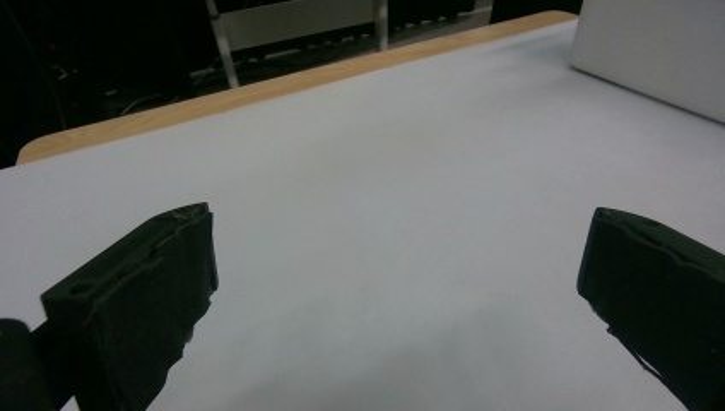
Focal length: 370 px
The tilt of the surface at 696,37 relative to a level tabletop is 88 degrees.
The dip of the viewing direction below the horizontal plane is 42 degrees.
